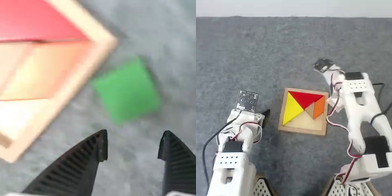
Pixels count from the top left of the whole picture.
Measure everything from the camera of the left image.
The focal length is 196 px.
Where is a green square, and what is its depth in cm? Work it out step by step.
Position in the image: (127, 89)
Edge pixels: (104, 105), (153, 79)
Apparent size = sqrt((153 - 104)**2 + (105 - 79)**2) = 55 px
Real size ~ 4.0 cm
Distance = focal length * real size / apparent size = 196 * 4.0 / 55 = 14.3 cm
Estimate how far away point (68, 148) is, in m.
0.16
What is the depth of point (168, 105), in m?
0.15
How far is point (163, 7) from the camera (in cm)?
12.5
